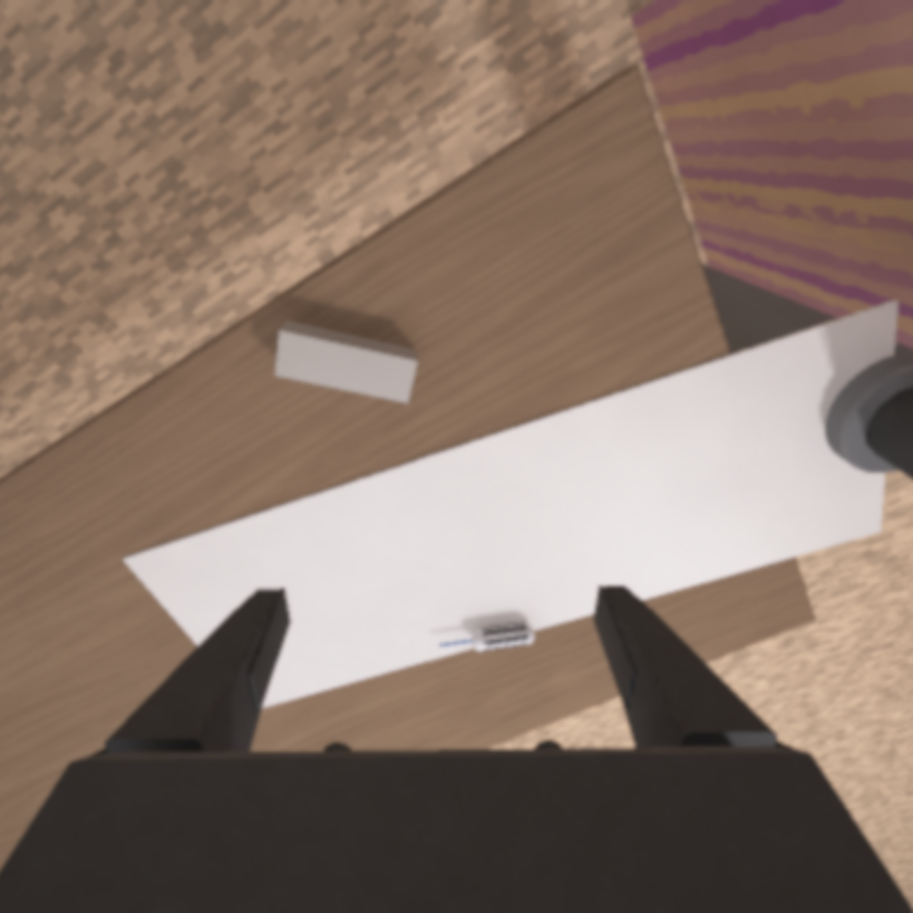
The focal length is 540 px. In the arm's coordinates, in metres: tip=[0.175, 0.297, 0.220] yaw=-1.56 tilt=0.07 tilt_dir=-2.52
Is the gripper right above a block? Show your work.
Block: pixel (345, 362)
Going straight down, the gripper lands at: (425, 330)
Gap right in the picture ≈ -0.051 m
Gap up in the picture ≈ -0.013 m
Picture right, in the arm's axes = (cos(yaw), sin(yaw)) = (cos(-1.56), sin(-1.56)) = (0.011, -1.000)
Picture up, in the arm's axes = (-sin(yaw), cos(yaw)) = (1.000, 0.011)
Move = gap right × picture right + gap up × picture up = -0.051 × (0.011, -1.000) + (-0.013) × (1.000, 0.011) = (-0.014, 0.051) m
Goal = tip + move = (0.175, 0.297) + (-0.014, 0.051) = (0.161, 0.348) m
Distance to move = √((-0.014)² + 0.051²) = 0.053 m
Lined up (within 0.02 m)? 0.053 ≥ 0.02, so no
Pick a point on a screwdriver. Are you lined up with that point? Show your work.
Screwdriver: pixel (498, 636)
Going straight down, the gripper lands at: (425, 330)
Gap right in the picture ≈ 0.060 m
Gap up in the picture ≈ -0.273 m
Picture right, in the arm's axes = (cos(yaw), sin(yaw)) = (cos(-1.56), sin(-1.56)) = (0.011, -1.000)
Picture up, in the arm's axes = (-sin(yaw), cos(yaw)) = (1.000, 0.011)
Move = gap right × picture right + gap up × picture up = 0.060 × (0.011, -1.000) + (-0.273) × (1.000, 0.011) = (-0.272, -0.063) m
Goal = tip + move = (0.175, 0.297) + (-0.272, -0.063) = (-0.097, 0.234) m
Distance to move = √((-0.272)² + (-0.063)²) = 0.279 m
Lined up (within 0.02 m)? 0.279 ≥ 0.02, so no
